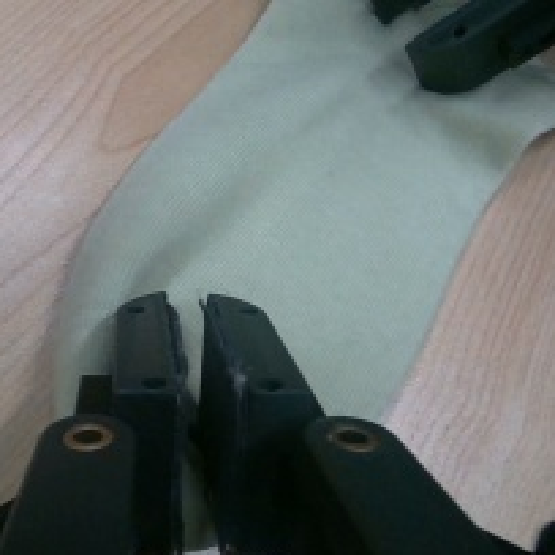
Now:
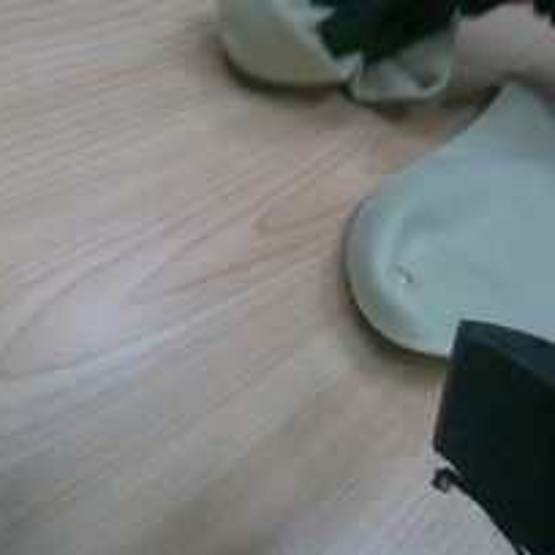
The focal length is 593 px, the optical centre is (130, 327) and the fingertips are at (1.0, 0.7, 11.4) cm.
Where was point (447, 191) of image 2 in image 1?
[211, 180]
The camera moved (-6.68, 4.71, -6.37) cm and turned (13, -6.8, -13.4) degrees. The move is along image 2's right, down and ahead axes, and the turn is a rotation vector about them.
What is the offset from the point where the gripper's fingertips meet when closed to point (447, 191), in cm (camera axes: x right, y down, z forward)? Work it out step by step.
Same point in image 1: (211, 180)
Lens distortion: small
Corrected for the turn = (211, 180) rotated by (-13, 6.8, 13.4) degrees = (297, 345)
Shift in y = 345 − 191 = 154 px
Pixels from centre = 345 − 327 = 18 px
Depth = (focal length × move down − pixels from centre × move ahead) ÷ shift = (593 × 4.71 − 18 × (-6.37)) ÷ 154 = (2793.03 − (-114.66)) ÷ 154 = 2907.69 ÷ 154 = 18.9 cm
Right of the camera = (x − centre x) × depth ÷ focal length = (447 − 130) × 18.9 ÷ 593 = 10.1 cm
Down from the camera = (y − centre y) × depth ÷ focal length = (191 − 327) × 18.9 ÷ 593 = -4.3 cm
Offset = (right, down, depth) − fingertips = (10.1, -4.3, 18.9) − (1.0, 0.7, 11.4) = (9.1, -5.0, 7.5) cm
Would closing now pinch that exact spot? no
